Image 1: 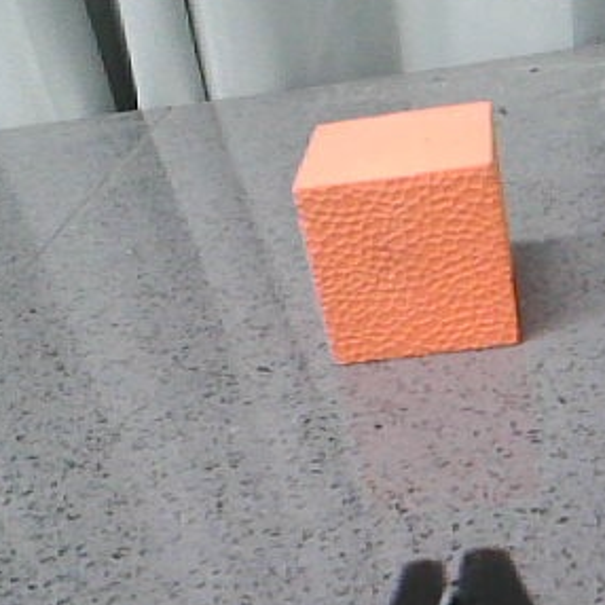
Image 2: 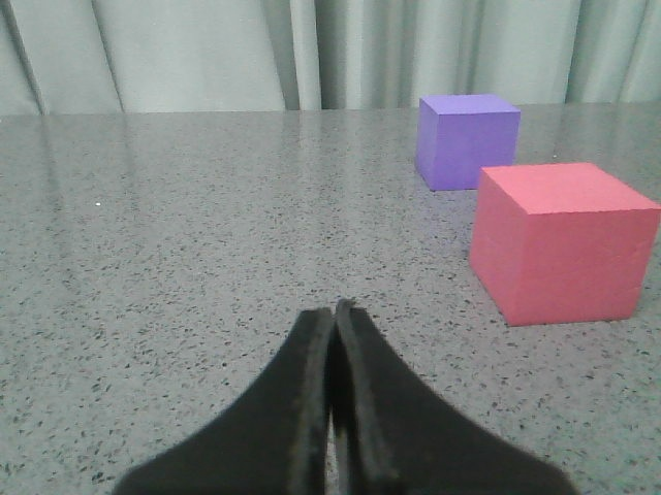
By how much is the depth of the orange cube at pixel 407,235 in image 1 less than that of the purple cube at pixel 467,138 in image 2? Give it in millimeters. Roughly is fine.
67 mm.
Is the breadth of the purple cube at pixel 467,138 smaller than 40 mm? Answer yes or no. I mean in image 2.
No.
